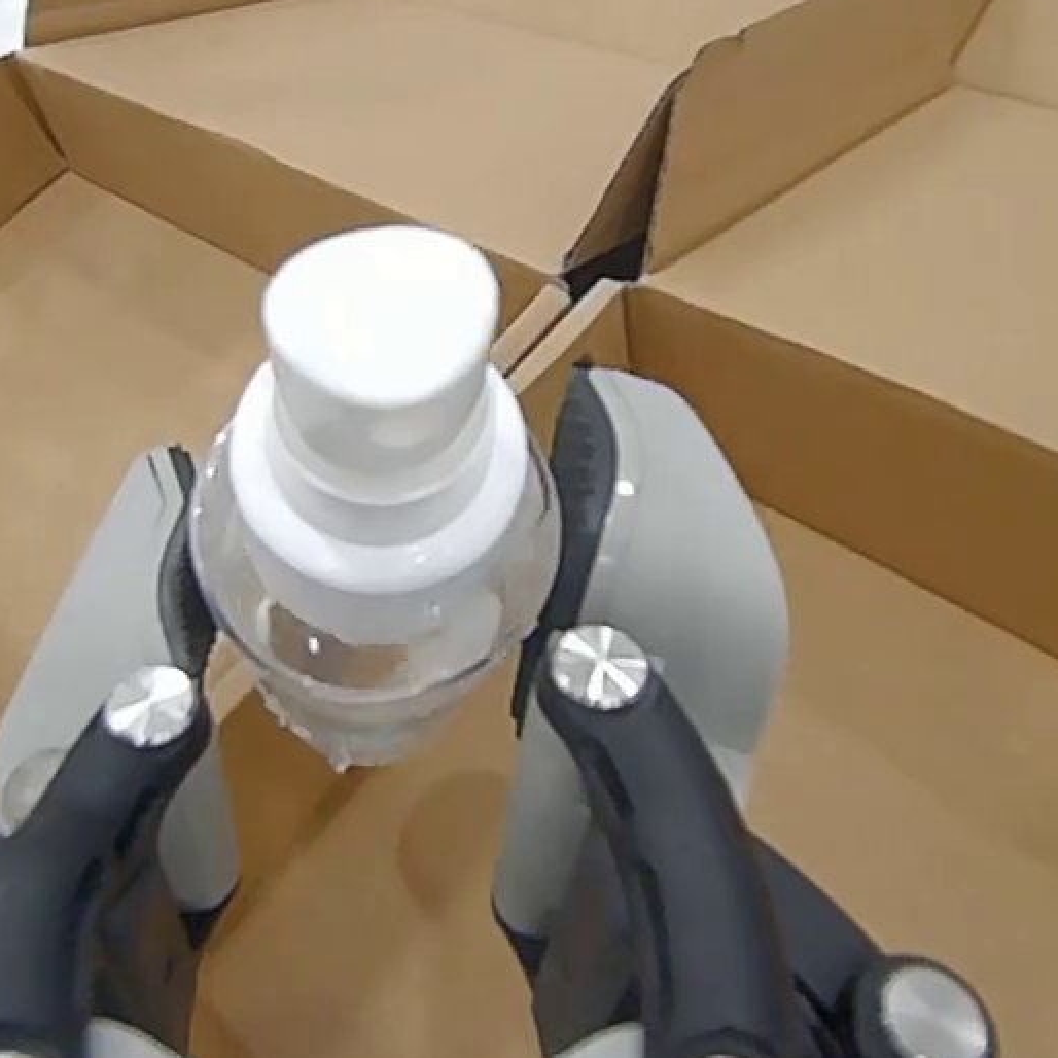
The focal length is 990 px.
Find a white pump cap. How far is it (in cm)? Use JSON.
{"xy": [381, 451], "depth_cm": 8.0}
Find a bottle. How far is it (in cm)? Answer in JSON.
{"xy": [371, 536], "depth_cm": 8.8}
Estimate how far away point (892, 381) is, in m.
0.221
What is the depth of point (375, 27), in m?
0.478
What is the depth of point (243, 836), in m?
0.248
